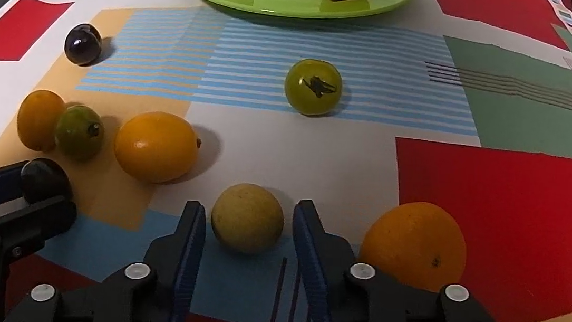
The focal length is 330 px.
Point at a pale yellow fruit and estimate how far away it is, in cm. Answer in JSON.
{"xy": [246, 218], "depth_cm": 11.0}
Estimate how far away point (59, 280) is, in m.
0.114
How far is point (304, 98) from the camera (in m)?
0.156
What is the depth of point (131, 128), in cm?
13.5
